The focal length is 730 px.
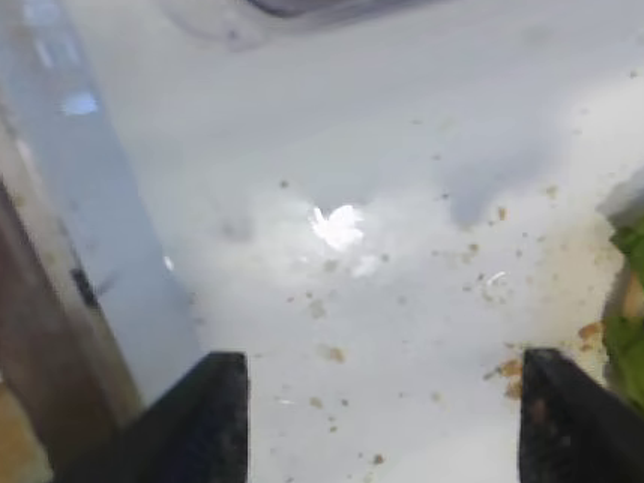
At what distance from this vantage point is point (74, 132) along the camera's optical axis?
0.159m

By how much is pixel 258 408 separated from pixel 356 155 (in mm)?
70

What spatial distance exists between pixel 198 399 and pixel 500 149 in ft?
0.309

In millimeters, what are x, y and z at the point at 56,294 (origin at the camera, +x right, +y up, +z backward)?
(-60, -12, -175)

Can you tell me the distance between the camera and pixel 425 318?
0.178 metres

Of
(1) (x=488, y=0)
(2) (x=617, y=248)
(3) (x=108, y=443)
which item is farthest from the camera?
(2) (x=617, y=248)

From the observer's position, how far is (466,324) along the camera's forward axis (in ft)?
0.589

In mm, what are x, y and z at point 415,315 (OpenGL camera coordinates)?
(23, -18, -178)

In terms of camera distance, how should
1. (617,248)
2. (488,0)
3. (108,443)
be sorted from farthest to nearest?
1. (617,248)
2. (488,0)
3. (108,443)

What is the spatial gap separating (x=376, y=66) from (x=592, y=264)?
0.234 ft

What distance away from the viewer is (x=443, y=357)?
18.3cm

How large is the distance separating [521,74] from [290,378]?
9.1cm

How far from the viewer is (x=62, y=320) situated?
0.571ft

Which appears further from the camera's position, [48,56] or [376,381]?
[376,381]

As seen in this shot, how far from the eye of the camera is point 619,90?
15.8 centimetres

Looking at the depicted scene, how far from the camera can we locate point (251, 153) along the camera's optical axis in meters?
0.162

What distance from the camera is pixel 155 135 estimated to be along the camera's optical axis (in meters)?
0.160

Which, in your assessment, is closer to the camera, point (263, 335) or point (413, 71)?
point (413, 71)

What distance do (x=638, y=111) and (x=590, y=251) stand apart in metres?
0.034

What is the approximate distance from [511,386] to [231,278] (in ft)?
0.250

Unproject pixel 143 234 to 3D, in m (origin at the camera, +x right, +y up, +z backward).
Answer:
(-0.040, 0.002, -0.168)

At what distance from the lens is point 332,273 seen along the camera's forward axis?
173mm
